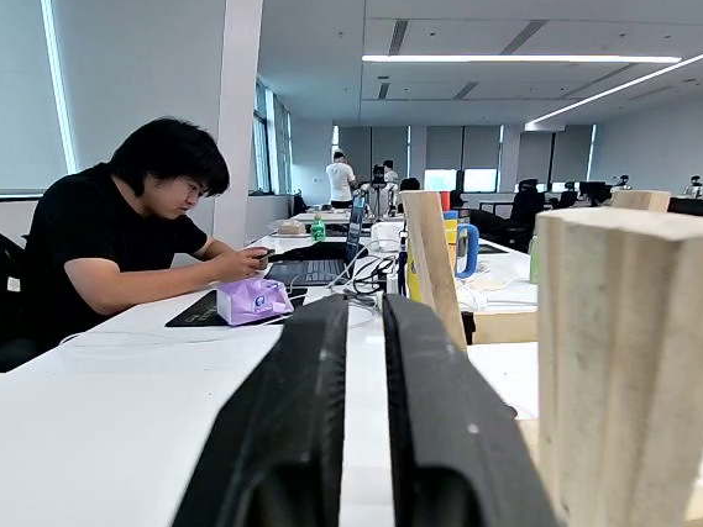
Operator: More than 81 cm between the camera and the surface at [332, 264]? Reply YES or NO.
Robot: YES
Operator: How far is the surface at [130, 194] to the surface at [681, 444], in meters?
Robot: approx. 1.119 m
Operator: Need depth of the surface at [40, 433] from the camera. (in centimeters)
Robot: approx. 37.0 cm
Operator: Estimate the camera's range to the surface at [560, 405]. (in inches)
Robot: approx. 5.1 in
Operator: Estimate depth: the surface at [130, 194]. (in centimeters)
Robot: approx. 97.8 cm
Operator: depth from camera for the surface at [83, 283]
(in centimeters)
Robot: approx. 78.4 cm
